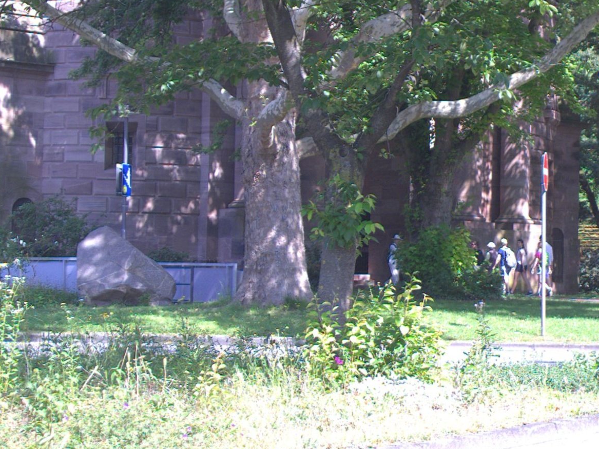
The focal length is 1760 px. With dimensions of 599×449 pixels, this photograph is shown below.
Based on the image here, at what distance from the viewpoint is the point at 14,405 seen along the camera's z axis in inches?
446

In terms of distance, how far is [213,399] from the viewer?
12.0m

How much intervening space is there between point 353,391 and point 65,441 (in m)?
3.86

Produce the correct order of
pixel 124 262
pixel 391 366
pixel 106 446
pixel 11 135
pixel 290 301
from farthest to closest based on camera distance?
pixel 11 135 → pixel 124 262 → pixel 290 301 → pixel 391 366 → pixel 106 446

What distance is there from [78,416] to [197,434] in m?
1.56

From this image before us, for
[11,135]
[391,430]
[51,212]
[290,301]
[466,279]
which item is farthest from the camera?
[11,135]

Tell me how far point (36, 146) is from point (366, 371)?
39178 millimetres

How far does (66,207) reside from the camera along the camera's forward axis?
152 ft

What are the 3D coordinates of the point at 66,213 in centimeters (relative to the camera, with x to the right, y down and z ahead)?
(-607, -28, 4616)

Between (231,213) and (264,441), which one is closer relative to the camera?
(264,441)

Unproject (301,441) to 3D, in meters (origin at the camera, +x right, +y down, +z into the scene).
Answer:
(0.01, 1.28, 10.41)

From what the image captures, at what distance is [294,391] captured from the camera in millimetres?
12793

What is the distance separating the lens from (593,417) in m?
12.5

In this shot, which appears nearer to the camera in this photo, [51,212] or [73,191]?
[51,212]

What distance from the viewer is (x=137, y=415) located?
9.97 meters

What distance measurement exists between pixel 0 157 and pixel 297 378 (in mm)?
40200

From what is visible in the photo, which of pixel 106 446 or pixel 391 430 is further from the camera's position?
pixel 391 430

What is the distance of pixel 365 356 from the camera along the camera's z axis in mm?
13241

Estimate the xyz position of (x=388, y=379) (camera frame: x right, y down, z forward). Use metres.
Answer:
(0.68, 1.18, 13.46)

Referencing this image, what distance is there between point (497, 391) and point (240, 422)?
272 centimetres

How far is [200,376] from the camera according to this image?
532 inches

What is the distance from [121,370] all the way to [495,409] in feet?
10.3

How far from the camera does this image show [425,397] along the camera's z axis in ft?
42.5
